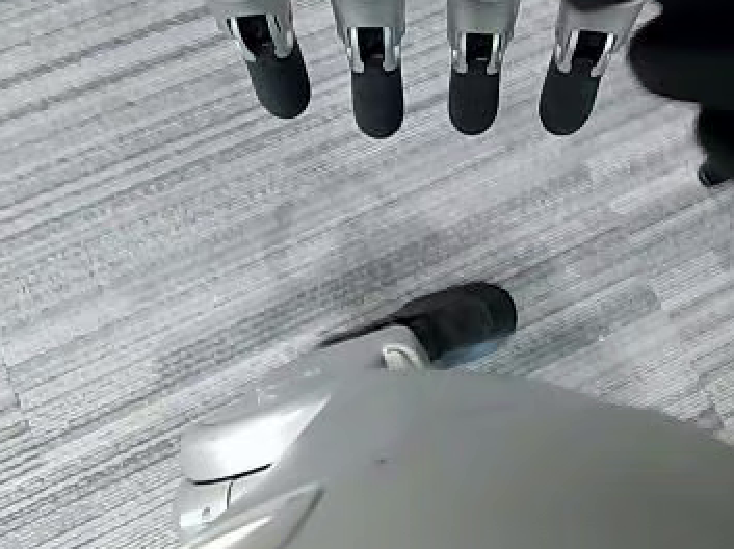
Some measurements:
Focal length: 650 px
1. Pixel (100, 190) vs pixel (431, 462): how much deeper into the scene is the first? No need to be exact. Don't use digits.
Forty-one centimetres
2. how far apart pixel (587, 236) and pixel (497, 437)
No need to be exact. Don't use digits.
Forty-seven centimetres
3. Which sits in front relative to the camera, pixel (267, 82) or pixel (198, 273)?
Pixel (267, 82)
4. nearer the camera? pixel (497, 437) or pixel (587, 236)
Pixel (497, 437)
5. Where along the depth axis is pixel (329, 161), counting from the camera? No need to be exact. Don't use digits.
Fifty-five centimetres
